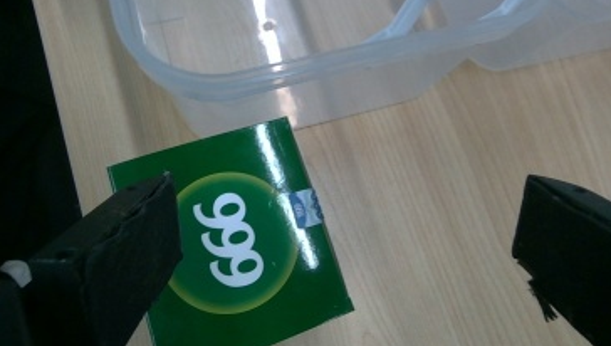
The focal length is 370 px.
Input: Estimate the true distance between the carton located at 235,257 and the surface at 595,133. Reply in plain English.
Output: The real-world distance between the carton located at 235,257 and the surface at 595,133 is approximately 0.291 m.
Input: Which of these two is further from the camera: the carton located at 235,257, the surface at 600,89? Reply in plain English.
Output: Of the pair the carton located at 235,257 and the surface at 600,89, the one farther out is the surface at 600,89.
Input: I'd like the distance from the camera to the surface at 564,145. Reply in plain English.
Output: The z-distance from the camera to the surface at 564,145 is 0.269 m.
